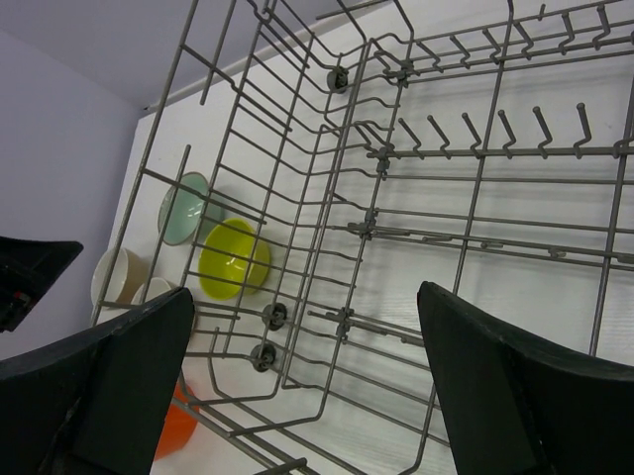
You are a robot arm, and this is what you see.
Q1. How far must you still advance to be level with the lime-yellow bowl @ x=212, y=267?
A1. ~25.4 centimetres.

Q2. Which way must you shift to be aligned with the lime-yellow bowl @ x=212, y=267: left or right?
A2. Left.

